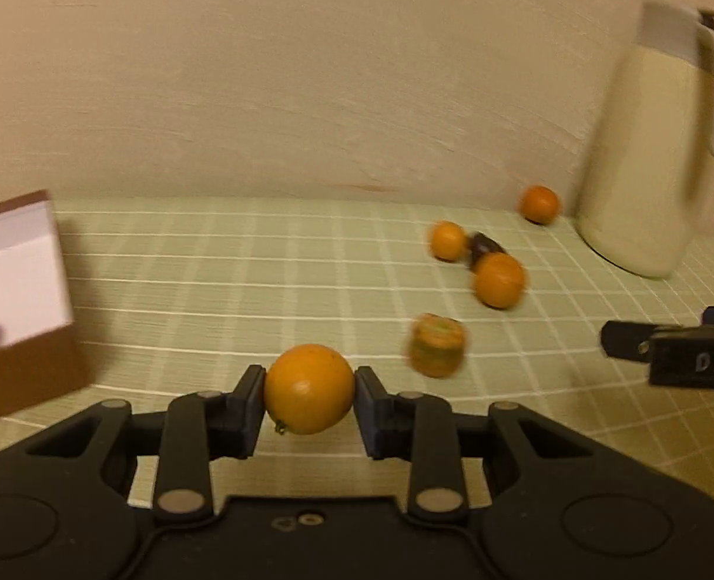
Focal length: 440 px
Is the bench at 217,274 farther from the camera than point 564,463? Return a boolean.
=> true
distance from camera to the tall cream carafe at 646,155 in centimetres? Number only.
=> 32.6
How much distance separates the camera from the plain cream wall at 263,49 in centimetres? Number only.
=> 35.5
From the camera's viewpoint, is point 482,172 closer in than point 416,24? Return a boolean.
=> false
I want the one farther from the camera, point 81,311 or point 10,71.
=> point 10,71
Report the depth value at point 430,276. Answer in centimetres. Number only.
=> 33.8
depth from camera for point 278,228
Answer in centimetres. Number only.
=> 37.3
